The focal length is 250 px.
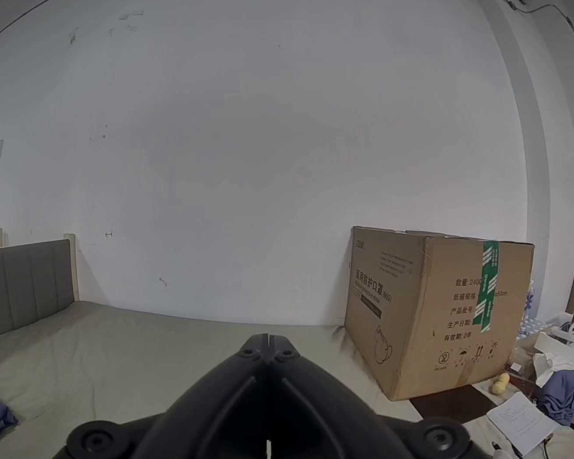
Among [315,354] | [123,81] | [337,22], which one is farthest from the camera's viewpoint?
[337,22]

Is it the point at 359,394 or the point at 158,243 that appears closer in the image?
the point at 359,394

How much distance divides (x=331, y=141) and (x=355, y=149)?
12.5cm

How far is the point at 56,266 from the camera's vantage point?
35.36 inches

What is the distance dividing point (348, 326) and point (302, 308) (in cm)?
23.9

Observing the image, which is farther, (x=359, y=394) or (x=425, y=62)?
(x=425, y=62)

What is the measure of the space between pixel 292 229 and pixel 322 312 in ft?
1.460

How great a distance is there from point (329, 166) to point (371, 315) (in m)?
0.697

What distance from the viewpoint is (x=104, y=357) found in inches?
24.86

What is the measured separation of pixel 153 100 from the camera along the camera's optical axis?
1082 millimetres

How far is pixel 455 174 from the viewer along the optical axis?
1.210 metres

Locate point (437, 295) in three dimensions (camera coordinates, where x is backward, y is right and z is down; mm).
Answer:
(-577, 405, 172)

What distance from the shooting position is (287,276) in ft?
3.857

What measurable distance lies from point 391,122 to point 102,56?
179.0 centimetres

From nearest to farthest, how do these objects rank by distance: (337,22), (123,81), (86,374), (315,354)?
(86,374) → (315,354) → (123,81) → (337,22)

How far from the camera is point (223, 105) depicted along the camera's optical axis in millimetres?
1114

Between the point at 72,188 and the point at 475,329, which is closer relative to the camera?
the point at 475,329

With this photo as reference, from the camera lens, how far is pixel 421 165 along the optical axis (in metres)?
1.195

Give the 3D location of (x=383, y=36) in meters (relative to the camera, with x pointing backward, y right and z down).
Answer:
(-1.147, 0.609, -1.162)

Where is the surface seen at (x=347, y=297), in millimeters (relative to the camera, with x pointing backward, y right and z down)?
(-1204, 306, 340)

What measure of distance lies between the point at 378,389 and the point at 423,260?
0.434 metres

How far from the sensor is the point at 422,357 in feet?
1.918

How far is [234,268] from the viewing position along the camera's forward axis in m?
1.154
